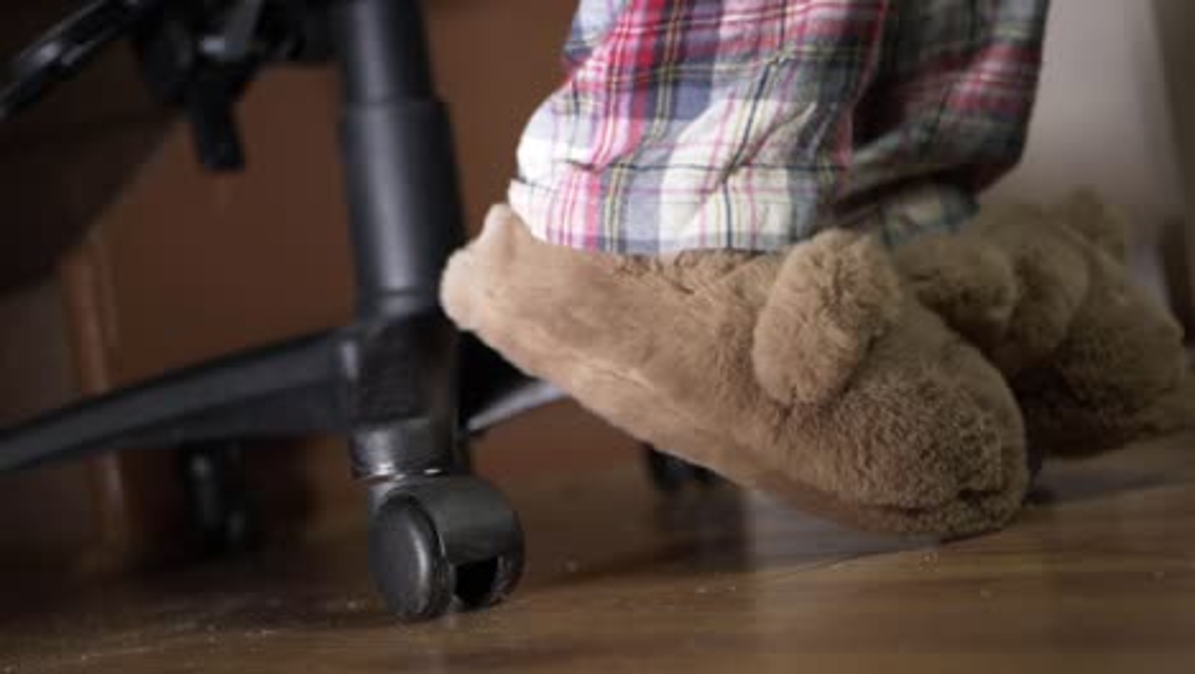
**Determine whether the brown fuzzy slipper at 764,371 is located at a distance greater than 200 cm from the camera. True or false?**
false

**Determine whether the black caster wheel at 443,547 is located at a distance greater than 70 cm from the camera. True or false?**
true

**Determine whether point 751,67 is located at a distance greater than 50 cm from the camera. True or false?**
true

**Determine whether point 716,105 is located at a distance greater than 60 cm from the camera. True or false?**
true

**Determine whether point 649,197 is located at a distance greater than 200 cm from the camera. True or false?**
false

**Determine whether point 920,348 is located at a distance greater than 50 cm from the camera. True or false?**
true

